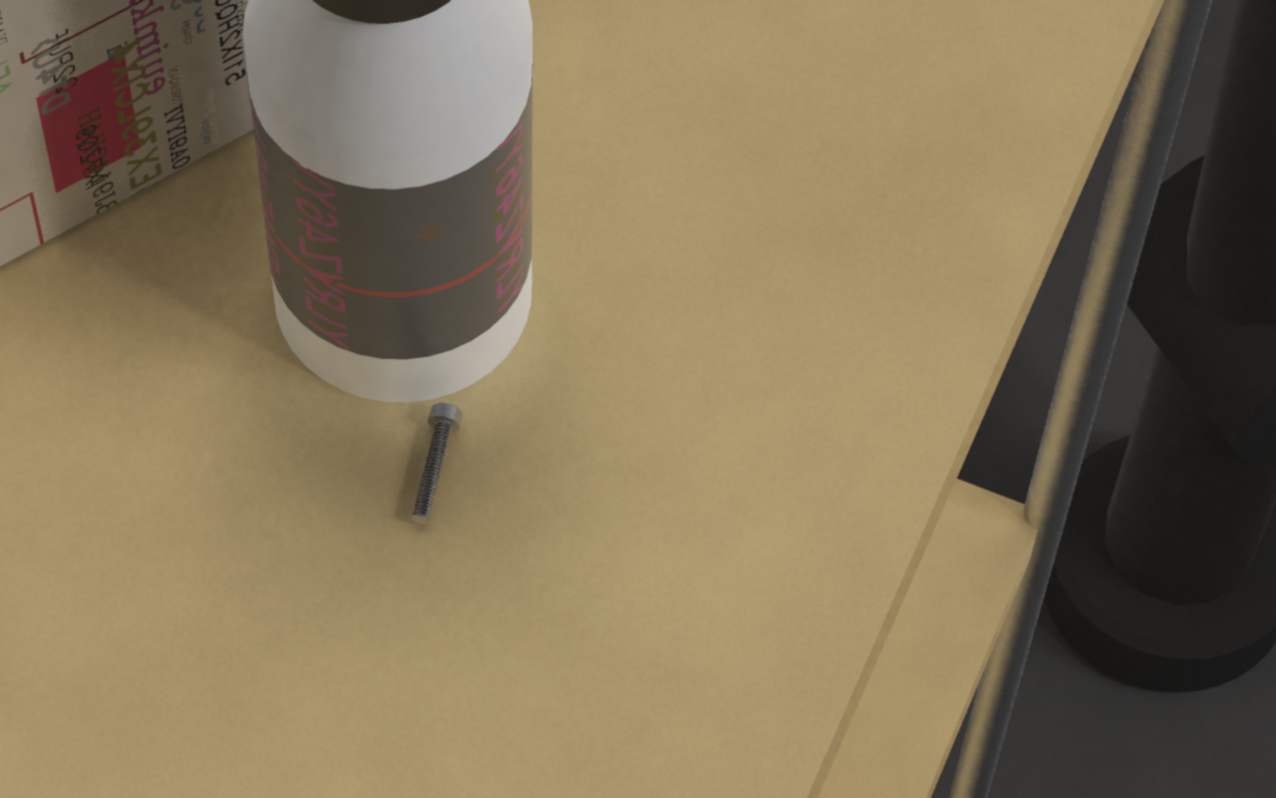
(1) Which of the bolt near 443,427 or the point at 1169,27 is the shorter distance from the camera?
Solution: the bolt near 443,427
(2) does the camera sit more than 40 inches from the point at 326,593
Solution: no
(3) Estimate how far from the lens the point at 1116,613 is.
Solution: 48.2 inches
